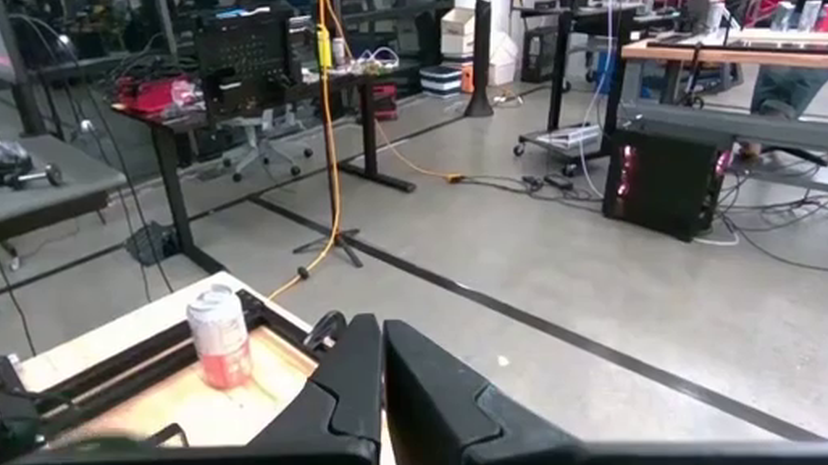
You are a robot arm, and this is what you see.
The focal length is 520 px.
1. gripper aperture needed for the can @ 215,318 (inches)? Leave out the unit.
2.5
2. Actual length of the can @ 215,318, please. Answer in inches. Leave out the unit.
5.0
